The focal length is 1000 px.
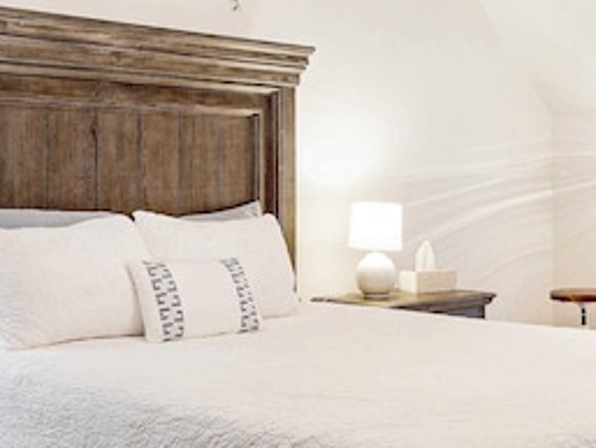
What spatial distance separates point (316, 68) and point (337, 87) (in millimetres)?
145

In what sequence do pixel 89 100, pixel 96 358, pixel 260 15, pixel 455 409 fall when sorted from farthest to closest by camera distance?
pixel 260 15 > pixel 89 100 > pixel 96 358 > pixel 455 409

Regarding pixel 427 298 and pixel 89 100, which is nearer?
pixel 89 100

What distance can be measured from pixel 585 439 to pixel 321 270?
8.66 ft

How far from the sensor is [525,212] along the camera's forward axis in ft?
18.0

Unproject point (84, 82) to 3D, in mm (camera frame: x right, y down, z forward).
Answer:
(-732, -490, 3554)

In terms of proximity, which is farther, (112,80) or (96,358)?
(112,80)

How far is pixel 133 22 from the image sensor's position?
3.81 meters

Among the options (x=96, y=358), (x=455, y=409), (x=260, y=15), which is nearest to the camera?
(x=455, y=409)

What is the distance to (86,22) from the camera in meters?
3.49

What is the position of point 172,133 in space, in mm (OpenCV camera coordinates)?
(-462, -338, 3800)

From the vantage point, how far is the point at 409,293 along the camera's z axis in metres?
4.34

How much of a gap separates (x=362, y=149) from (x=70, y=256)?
1.90m

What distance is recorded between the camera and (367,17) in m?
4.65

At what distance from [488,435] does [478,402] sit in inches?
10.4

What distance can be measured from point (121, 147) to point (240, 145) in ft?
1.76

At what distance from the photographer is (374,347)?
2.85 metres

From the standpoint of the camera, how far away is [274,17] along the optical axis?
4.27 meters

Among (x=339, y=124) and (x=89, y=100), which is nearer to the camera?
(x=89, y=100)

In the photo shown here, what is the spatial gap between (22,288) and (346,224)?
1937 millimetres

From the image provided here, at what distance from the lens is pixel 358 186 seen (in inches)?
181

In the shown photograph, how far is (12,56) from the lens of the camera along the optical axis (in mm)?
3354

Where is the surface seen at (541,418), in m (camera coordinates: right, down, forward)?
(0.48, 0.38, 1.94)
